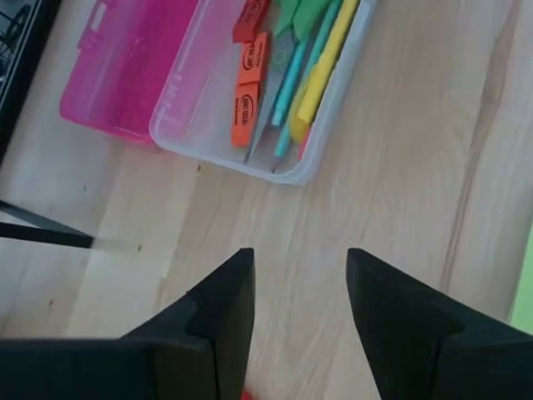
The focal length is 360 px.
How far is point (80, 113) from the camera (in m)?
0.342
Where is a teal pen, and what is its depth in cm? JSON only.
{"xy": [280, 150], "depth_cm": 24.6}
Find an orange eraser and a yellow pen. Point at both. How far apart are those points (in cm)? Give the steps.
Orange eraser: pixel (248, 90), depth ≈ 26.4 cm
Yellow pen: pixel (324, 67), depth ≈ 24.2 cm
Offset across the image ≈ 5.4 cm
Depth offset = 26.4 - 24.2 = 2.2 cm
Distance = √(offset across the image² + depth offset²) = √(5.4² + 2.2²) = 5.8 cm
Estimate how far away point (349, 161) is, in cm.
23.2
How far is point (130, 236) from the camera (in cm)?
29.8
